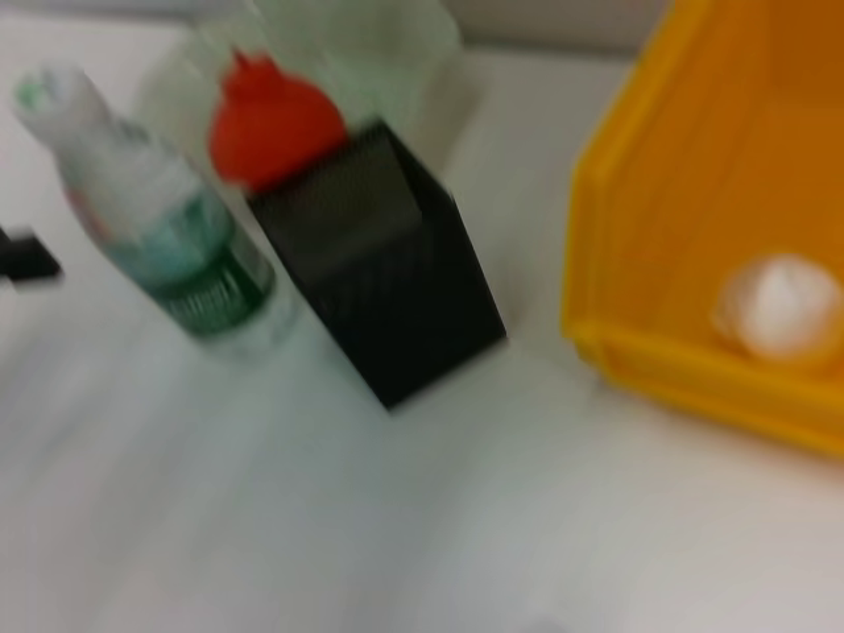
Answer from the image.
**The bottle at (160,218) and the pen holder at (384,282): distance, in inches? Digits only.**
4.3

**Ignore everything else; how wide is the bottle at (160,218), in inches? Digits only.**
2.1

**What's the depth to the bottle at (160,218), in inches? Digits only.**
14.0

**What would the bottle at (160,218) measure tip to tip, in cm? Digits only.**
14.8

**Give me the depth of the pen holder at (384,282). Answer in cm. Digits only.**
32.6

